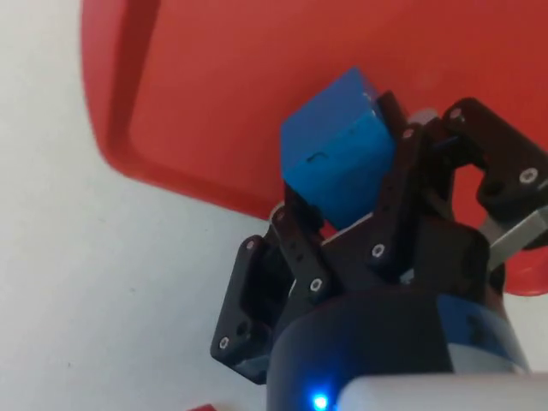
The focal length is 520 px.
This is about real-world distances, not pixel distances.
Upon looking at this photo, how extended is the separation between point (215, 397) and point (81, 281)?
0.591 ft

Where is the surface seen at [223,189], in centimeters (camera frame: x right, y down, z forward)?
(-3.6, -1.7, 35.7)

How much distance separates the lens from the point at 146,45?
29.8cm

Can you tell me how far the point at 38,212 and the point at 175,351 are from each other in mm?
171

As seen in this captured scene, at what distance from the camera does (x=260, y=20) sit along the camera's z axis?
29.4cm

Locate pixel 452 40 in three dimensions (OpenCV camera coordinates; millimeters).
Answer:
(101, -100, 301)

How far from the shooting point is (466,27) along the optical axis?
29.7 centimetres

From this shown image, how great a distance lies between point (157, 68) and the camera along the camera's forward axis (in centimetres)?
30.9

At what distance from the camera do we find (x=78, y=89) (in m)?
0.318

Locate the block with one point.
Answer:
(337, 158)

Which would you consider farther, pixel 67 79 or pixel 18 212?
pixel 18 212

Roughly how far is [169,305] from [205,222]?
0.092m

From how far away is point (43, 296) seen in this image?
420 millimetres

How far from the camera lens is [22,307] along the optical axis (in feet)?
1.401

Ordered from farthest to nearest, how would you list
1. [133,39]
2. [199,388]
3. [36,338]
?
[199,388], [36,338], [133,39]

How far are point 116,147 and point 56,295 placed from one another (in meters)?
0.161

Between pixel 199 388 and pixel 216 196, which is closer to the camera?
pixel 216 196

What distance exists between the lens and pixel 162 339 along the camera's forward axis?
1.484ft
